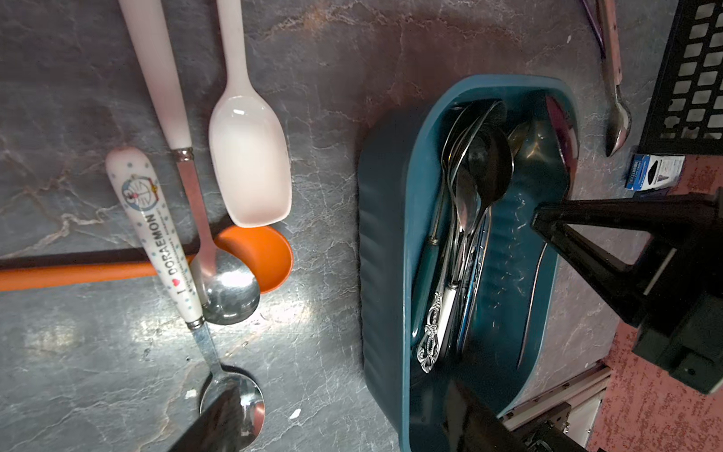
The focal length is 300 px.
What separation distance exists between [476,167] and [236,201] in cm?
16.5

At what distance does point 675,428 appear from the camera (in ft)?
1.99

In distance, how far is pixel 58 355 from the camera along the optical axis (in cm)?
13.1

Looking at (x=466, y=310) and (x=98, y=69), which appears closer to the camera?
(x=98, y=69)

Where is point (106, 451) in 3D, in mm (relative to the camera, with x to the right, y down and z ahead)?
(-137, 114, 152)

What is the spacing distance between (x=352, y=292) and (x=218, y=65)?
0.16 meters

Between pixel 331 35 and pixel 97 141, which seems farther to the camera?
pixel 331 35

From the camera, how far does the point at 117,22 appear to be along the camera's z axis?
0.395 feet

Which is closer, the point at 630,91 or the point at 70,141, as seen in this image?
the point at 70,141

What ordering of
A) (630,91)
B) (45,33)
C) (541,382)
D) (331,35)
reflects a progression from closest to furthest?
(45,33) < (331,35) < (630,91) < (541,382)

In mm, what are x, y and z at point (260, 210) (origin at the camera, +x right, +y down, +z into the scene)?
(-54, -8, 156)

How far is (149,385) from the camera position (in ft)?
0.51

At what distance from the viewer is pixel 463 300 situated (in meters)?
0.28

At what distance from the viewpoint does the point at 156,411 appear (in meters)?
0.16

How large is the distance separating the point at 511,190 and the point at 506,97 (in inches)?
3.41

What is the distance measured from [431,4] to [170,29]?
0.16 metres

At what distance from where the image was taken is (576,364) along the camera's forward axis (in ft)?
1.80

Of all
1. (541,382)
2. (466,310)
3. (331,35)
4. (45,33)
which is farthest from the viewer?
(541,382)

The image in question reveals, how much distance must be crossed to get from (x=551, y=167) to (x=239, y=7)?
22.7 cm

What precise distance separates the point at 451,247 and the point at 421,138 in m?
0.13

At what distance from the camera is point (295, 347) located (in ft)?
0.67

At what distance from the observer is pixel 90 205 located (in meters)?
0.13

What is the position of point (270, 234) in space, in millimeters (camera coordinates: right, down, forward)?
(-50, 5, 162)
